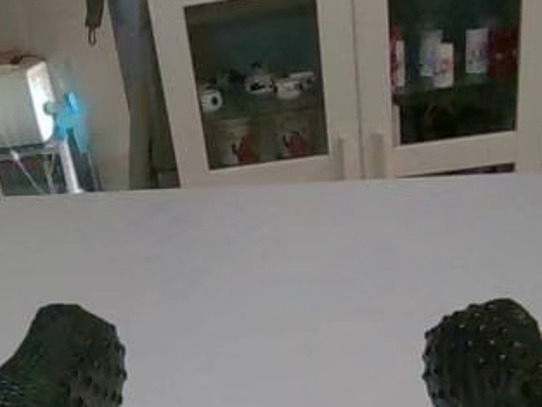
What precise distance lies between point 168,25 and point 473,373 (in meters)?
1.116

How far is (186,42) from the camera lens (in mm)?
1160

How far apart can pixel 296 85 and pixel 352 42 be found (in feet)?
0.370

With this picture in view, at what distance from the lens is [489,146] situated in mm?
1190

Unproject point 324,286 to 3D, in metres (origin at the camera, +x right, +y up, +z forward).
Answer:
(0.030, -0.049, 0.408)

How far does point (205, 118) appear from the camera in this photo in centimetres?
121.3

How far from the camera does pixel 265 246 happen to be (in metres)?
0.471

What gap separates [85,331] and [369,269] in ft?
1.121

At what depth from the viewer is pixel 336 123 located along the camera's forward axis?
47.23 inches

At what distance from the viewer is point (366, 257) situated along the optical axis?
1.436ft

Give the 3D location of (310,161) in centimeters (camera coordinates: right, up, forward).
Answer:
(6.4, 6.8, 120.4)

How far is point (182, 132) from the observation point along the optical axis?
1.200 metres

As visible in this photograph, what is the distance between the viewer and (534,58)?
116.3 centimetres

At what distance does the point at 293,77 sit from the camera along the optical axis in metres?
1.195

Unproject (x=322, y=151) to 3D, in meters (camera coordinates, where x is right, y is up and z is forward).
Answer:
(0.086, 0.086, 1.217)
